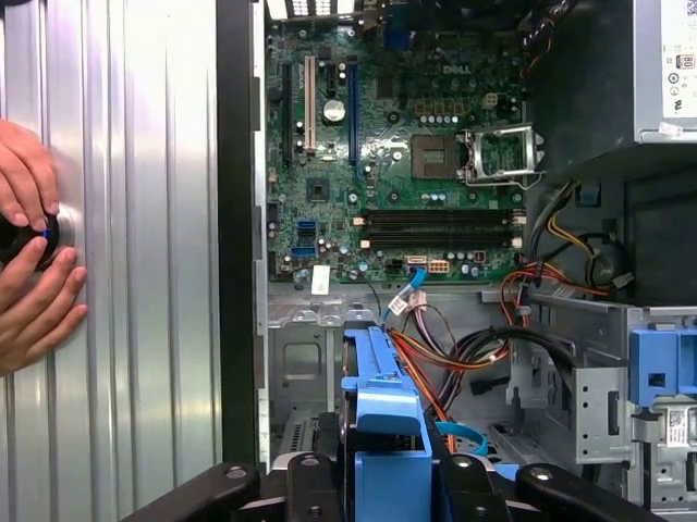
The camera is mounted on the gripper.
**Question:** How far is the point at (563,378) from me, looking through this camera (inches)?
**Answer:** Around 12.5 in.

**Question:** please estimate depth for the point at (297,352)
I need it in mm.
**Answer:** Depth: 421 mm.

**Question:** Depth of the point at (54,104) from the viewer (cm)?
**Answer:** That's 40.7 cm.

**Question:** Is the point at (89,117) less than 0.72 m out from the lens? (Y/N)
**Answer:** Y.

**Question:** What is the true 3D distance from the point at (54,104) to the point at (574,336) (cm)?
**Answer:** I get 50.7 cm.

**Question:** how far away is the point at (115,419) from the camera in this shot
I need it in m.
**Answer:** Roughly 0.417 m.

